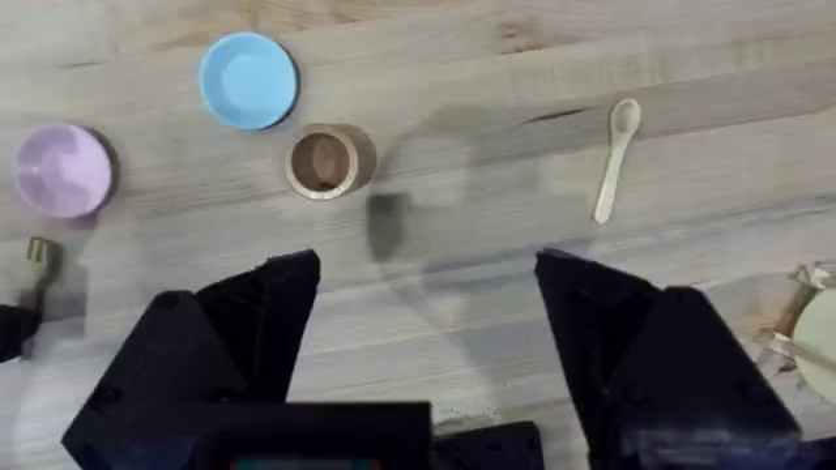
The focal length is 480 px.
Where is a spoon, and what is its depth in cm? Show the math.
Location: (617, 157)
Edges: (609, 218), (628, 98)
Size in pixels = √((628 - 609)² + (218 - 98)²) = 121 px
Physical size ≈ 10.6 cm
Distance = focal length · physical size / size in pixels = 480 · 10.6 / 121 = 42.0 cm
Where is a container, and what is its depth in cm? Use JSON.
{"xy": [328, 161], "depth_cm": 38.3}
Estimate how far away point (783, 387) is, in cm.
45.8
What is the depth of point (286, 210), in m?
0.420
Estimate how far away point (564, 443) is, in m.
0.455
